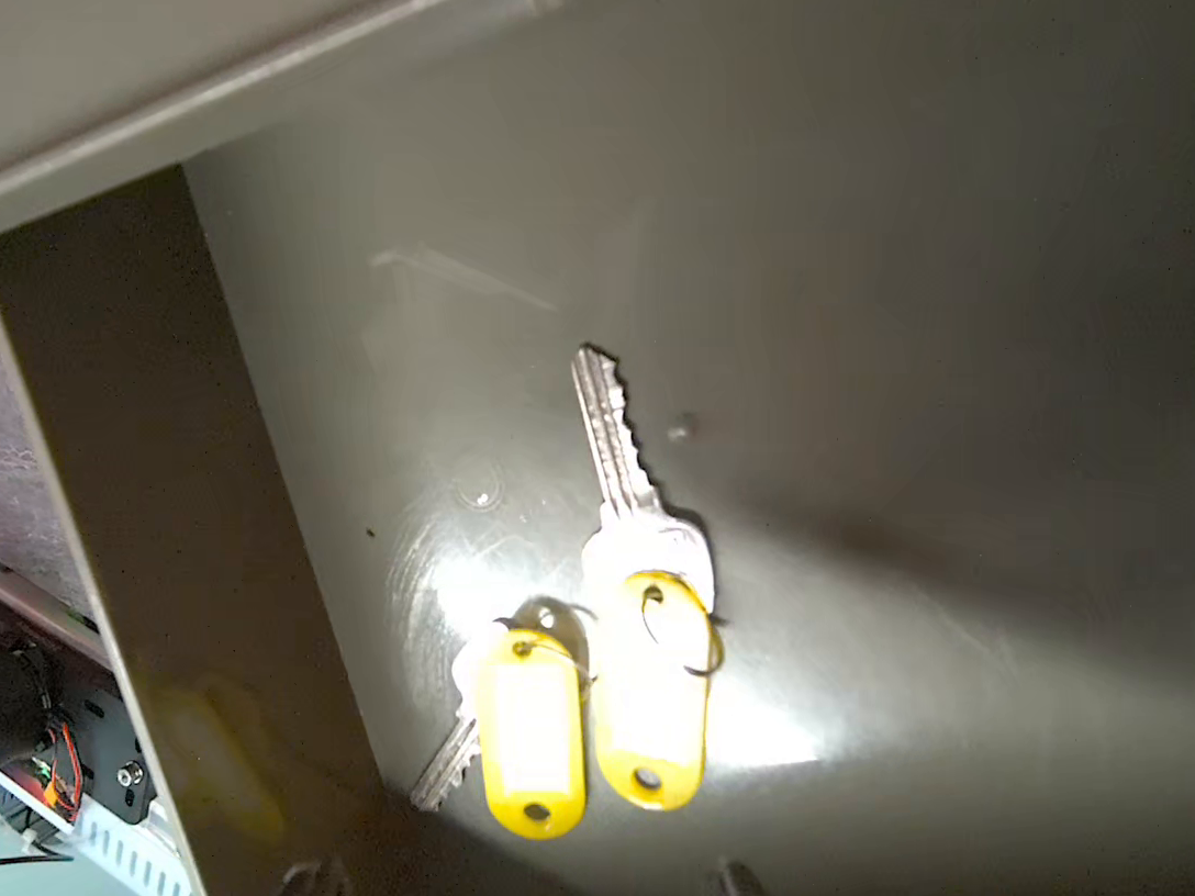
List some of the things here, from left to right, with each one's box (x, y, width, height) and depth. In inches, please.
silver key: [409, 621, 100, 190], 6.7 in
yellow key tag: [474, 630, 111, 210], 6.3 in
silver key: [571, 345, 144, 266], 5.7 in
yellow key tag: [592, 572, 127, 238], 5.8 in

